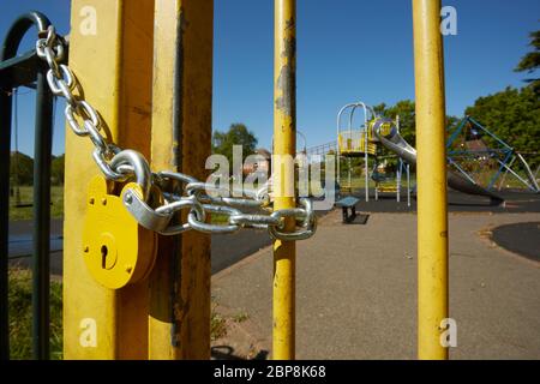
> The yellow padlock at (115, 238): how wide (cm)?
It's about 7.6cm across.
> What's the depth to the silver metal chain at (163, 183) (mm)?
The depth is 381mm.
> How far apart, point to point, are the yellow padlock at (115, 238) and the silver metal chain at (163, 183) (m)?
roughly 0.078m
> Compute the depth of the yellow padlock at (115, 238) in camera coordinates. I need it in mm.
It's about 391mm away.
